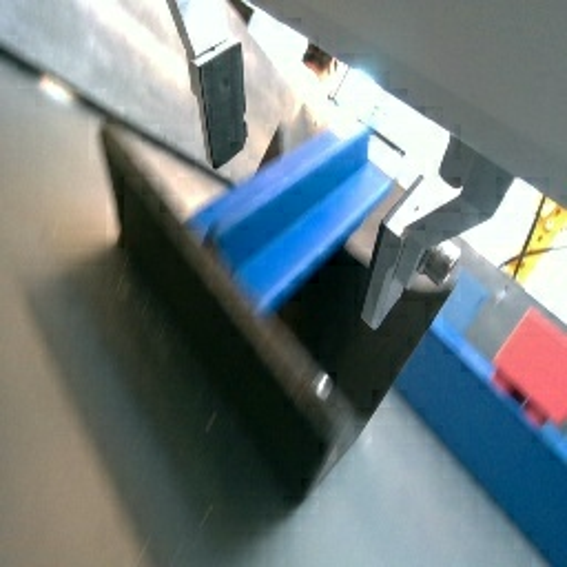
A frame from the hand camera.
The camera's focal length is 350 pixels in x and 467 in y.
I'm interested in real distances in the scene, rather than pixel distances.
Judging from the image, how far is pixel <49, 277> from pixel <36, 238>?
0.019 meters

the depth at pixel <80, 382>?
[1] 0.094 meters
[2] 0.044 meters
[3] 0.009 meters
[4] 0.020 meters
[1]

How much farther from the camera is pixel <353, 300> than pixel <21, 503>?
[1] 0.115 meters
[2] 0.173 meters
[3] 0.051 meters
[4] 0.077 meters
[1]

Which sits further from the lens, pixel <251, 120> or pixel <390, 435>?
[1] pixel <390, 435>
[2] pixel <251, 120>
[2]

